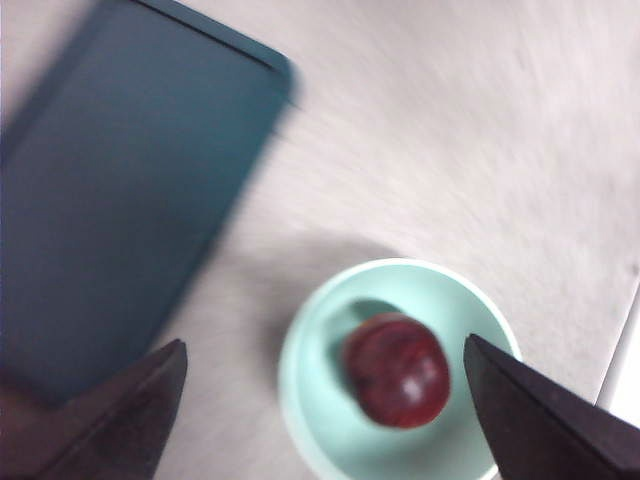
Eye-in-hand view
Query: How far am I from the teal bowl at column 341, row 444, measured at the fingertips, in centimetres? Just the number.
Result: 15.3
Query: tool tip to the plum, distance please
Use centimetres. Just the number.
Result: 11.2
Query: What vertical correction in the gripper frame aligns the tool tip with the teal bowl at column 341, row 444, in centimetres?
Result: down by 12.3
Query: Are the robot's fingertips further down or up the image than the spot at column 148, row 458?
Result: up
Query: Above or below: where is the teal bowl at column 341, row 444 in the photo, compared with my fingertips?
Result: below
